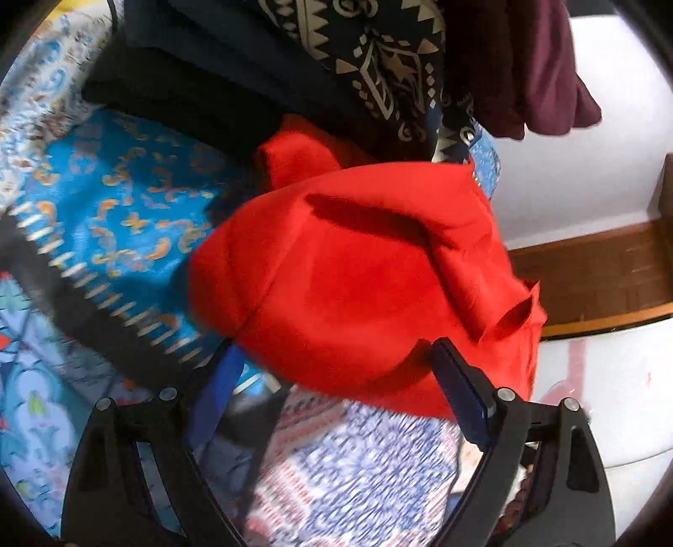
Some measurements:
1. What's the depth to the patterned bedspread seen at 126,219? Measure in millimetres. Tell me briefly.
The estimated depth of the patterned bedspread seen at 126,219 from the camera is 101mm.
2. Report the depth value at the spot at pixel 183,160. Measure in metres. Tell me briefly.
The spot at pixel 183,160 lies at roughly 0.129m from the camera.
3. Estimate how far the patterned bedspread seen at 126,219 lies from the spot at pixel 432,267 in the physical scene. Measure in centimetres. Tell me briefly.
Between the spot at pixel 432,267 and the patterned bedspread seen at 126,219, the distance is 16.5cm.
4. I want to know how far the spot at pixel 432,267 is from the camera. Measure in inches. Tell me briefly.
The estimated depth of the spot at pixel 432,267 from the camera is 5.0in.
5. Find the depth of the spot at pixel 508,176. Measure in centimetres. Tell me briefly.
Relative to the camera, the spot at pixel 508,176 sits at a depth of 131.4cm.
